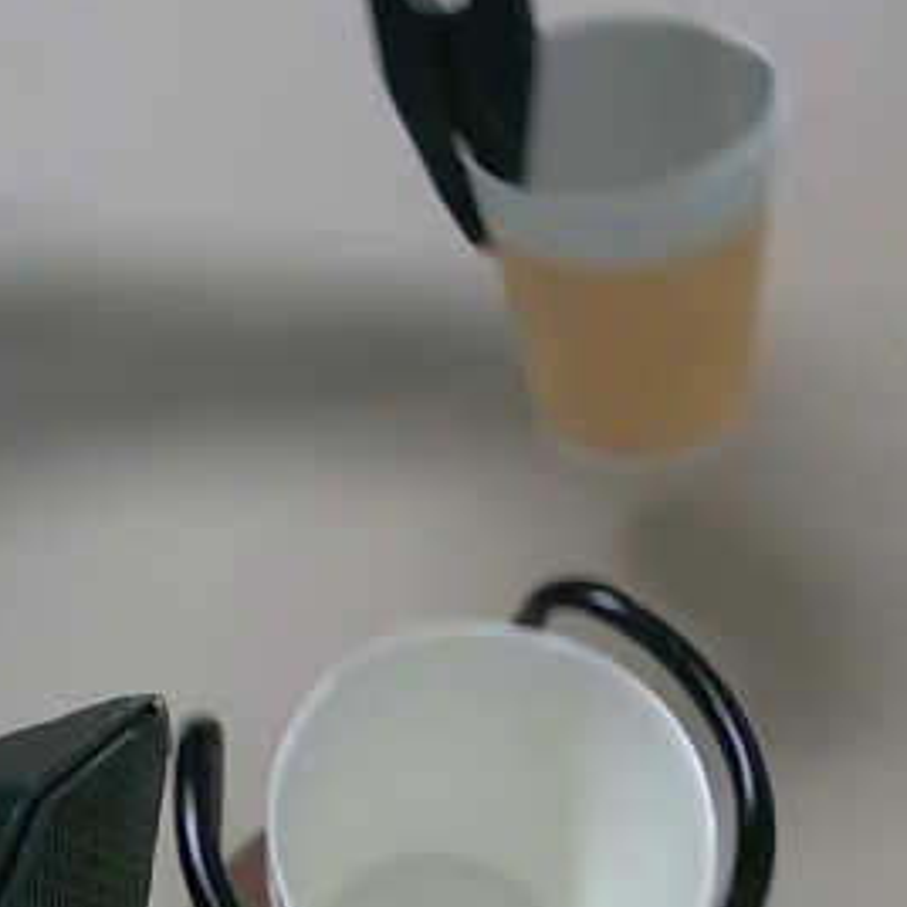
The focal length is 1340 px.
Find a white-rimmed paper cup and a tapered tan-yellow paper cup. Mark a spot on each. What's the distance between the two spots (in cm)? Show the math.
White-rimmed paper cup: pixel (492, 803), depth ≈ 27.8 cm
Tapered tan-yellow paper cup: pixel (627, 241), depth ≈ 29.0 cm
Difference across the image ≈ 12.4 cm
Depth difference = 29.0 − 27.8 = 1.2 cm
Total distance = √(difference across the image² + depth difference²) = √(12.4² + 1.2²) = 12.5 cm
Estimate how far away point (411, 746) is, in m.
0.260
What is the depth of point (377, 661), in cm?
23.4
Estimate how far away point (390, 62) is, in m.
0.283
